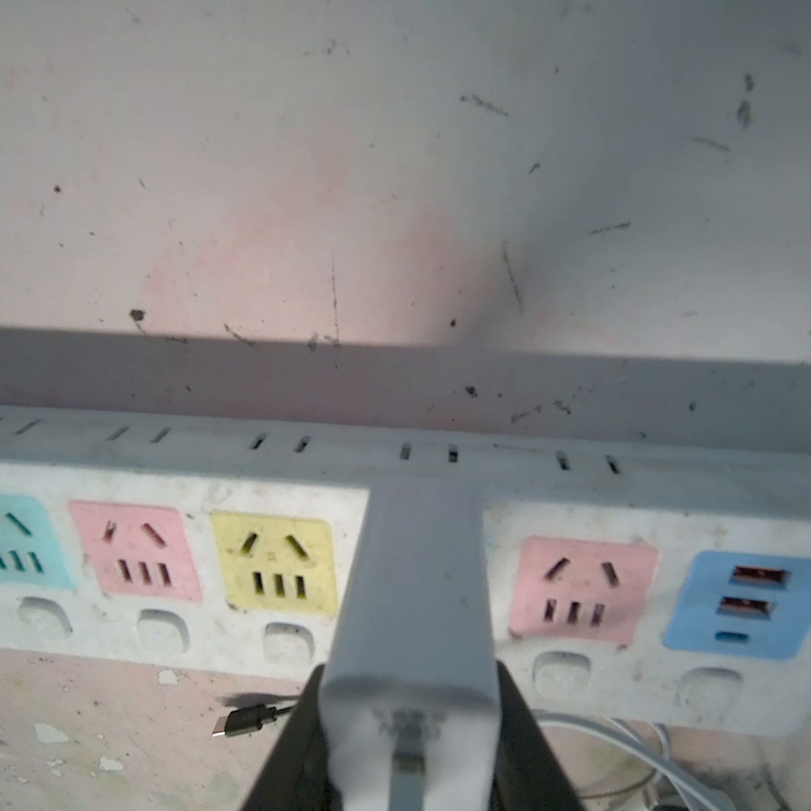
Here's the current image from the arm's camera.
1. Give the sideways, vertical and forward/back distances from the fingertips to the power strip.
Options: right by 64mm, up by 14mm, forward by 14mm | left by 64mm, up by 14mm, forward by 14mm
right by 64mm, up by 14mm, forward by 14mm
